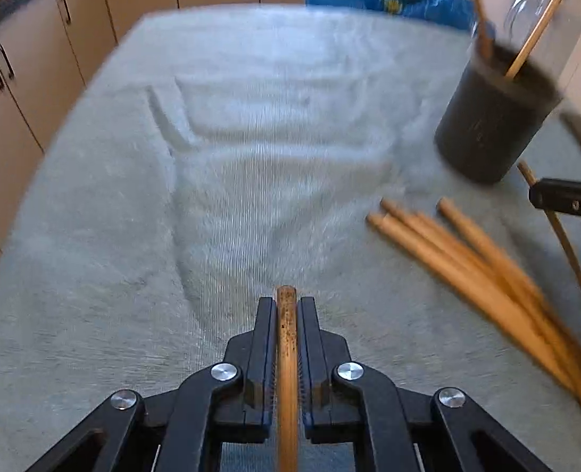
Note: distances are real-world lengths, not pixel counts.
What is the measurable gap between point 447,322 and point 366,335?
0.054m

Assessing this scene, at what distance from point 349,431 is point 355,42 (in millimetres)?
414

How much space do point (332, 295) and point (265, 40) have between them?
317 millimetres

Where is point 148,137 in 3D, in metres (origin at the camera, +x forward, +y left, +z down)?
(0.245, 0.118, -0.081)

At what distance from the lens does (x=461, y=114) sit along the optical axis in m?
0.211

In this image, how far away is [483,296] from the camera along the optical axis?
18.1cm

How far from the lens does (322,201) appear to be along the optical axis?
0.722 ft

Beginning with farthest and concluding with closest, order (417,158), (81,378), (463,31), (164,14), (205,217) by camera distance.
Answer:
(463,31), (164,14), (417,158), (205,217), (81,378)

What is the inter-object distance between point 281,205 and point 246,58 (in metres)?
0.203

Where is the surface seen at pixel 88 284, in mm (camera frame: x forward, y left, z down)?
(176, 127, 32)

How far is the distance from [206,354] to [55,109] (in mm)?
1207

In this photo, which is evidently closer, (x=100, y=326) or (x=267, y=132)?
(x=100, y=326)

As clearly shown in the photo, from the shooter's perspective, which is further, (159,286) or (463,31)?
(463,31)

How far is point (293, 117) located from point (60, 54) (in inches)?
45.89

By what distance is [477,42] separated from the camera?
6.97 inches

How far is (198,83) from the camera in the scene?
0.947 ft

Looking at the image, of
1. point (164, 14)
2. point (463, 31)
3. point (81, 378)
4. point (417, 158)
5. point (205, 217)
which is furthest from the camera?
point (463, 31)

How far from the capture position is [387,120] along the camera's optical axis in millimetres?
272

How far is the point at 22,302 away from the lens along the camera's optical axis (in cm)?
16.3

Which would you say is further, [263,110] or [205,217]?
[263,110]

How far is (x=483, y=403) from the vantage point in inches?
5.96

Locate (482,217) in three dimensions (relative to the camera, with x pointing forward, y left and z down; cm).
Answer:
(22.3, -14.9, -1.3)

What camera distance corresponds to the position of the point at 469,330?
17.6 cm
